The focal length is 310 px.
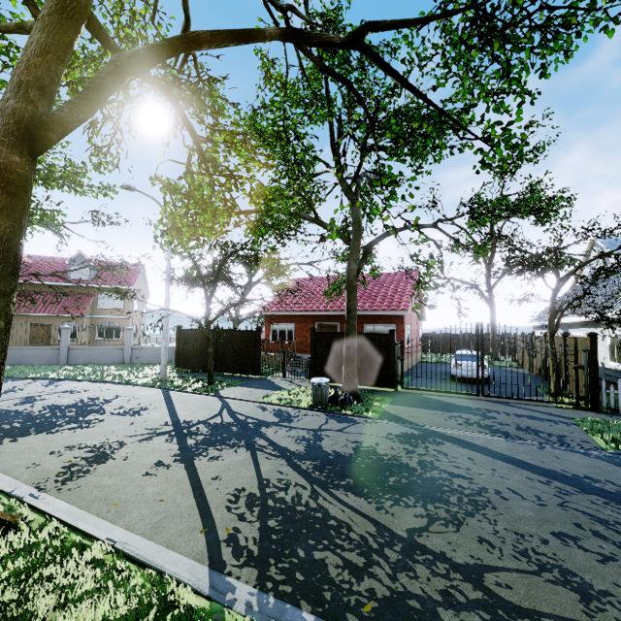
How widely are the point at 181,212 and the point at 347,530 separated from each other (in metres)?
7.81

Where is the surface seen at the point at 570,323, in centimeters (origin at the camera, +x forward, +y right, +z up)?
(1847, 1544, -78)

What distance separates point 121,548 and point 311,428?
530 centimetres

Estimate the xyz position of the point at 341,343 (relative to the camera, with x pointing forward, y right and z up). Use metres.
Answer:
(14.52, 1.43, -1.57)

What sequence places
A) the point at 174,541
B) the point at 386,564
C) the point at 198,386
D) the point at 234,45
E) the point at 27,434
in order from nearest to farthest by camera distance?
the point at 386,564, the point at 174,541, the point at 234,45, the point at 27,434, the point at 198,386

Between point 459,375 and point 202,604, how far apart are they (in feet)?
47.8

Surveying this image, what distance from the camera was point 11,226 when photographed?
3.68m

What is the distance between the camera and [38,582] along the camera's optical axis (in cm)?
311

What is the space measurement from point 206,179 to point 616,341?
17.0 metres

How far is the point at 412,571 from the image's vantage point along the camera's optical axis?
3.47 m

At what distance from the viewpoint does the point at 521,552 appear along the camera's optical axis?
3812mm

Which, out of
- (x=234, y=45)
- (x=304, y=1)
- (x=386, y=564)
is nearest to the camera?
(x=386, y=564)

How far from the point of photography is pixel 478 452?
22.9 feet

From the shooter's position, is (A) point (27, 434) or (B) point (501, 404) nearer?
(A) point (27, 434)

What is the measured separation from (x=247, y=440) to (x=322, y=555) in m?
4.11

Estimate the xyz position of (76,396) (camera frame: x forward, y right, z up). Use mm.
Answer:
(11695, -8826, -3234)

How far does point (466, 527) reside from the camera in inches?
169

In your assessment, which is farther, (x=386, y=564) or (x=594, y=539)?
(x=594, y=539)

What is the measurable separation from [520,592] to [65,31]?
27.4ft

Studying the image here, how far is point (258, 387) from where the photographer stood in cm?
1370

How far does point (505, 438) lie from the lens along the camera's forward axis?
26.4 feet

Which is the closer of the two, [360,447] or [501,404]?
[360,447]

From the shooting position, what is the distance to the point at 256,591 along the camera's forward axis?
3203 mm
